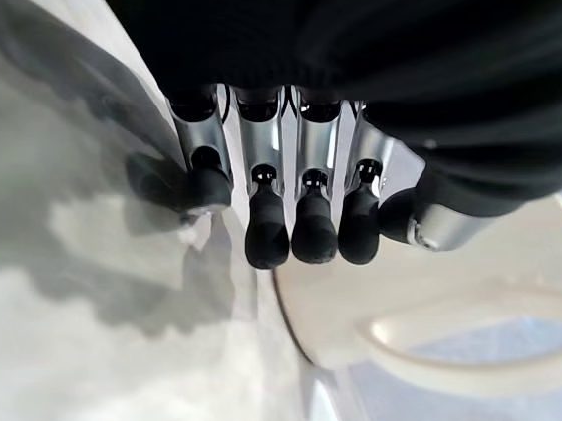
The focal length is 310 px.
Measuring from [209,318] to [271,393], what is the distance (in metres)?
0.047

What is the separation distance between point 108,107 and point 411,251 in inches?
6.09

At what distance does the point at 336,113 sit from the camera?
0.119m

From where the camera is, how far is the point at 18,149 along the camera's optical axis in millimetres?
72

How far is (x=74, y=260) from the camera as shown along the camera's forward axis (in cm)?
7.4

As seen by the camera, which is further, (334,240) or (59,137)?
(334,240)

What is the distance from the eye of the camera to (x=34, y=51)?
0.280 feet

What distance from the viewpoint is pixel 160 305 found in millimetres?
94

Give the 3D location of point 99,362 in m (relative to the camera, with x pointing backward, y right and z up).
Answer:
(-0.070, -0.040, -0.034)

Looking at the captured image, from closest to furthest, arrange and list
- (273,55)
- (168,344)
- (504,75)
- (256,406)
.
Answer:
(504,75), (273,55), (168,344), (256,406)

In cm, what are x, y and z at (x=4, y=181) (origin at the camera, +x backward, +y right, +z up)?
(-6.6, -5.6, 0.6)

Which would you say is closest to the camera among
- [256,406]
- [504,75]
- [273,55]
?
[504,75]

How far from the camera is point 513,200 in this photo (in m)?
0.073

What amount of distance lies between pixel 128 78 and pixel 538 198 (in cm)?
13.5

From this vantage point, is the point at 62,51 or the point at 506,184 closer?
the point at 506,184

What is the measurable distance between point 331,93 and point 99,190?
0.068 meters

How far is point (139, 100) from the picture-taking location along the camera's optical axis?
4.85 inches

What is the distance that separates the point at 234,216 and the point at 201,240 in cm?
4.4

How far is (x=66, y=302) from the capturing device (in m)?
0.069

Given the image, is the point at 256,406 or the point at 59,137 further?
the point at 256,406

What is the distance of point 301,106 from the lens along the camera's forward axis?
11.8 centimetres

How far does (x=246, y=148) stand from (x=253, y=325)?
0.080 m

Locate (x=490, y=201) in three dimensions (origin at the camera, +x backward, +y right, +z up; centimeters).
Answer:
(-7.7, 5.3, 0.2)
